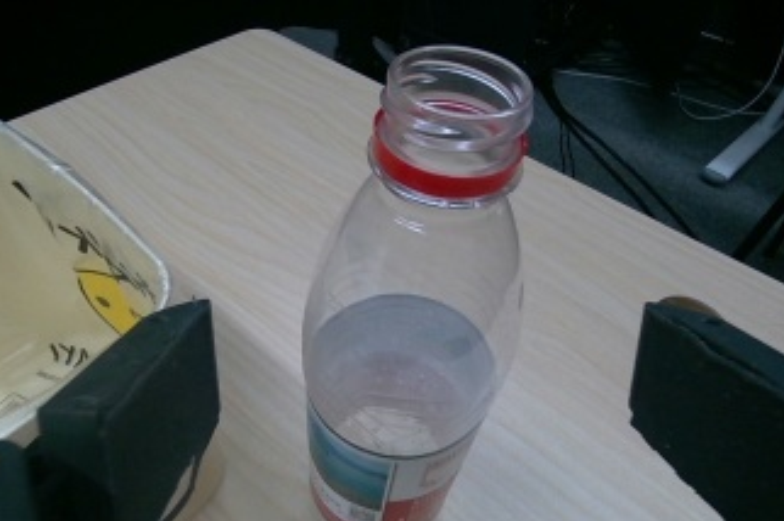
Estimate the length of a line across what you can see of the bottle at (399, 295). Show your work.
Actual size ≈ 5.9 cm
Endpoints: (320, 269), (516, 334)
Size in pixels = √((516 − 320)² + (334 − 269)²) = 206 px
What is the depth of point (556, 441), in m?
0.295
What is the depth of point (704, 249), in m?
0.401
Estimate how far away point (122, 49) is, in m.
0.937
